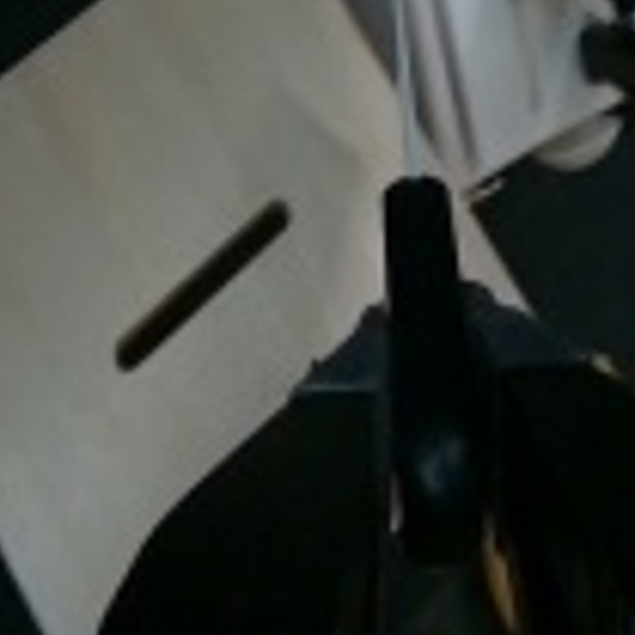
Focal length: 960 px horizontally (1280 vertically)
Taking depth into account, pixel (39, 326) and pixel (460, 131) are 13 centimetres apart.
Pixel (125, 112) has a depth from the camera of 28 centimetres.
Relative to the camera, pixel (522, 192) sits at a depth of 40 centimetres.
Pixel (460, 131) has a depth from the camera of 29 centimetres.
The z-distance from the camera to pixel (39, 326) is 27 centimetres.
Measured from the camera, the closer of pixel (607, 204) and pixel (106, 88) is pixel (106, 88).
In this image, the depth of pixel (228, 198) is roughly 28 centimetres.
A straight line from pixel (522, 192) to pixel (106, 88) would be 19 centimetres long.
